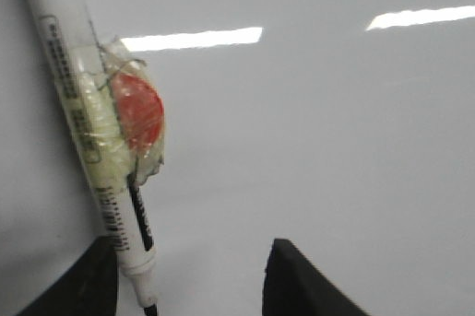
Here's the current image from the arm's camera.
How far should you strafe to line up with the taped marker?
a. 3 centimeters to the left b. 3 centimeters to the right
a. 3 centimeters to the left
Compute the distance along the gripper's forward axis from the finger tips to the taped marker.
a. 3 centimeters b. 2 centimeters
a. 3 centimeters
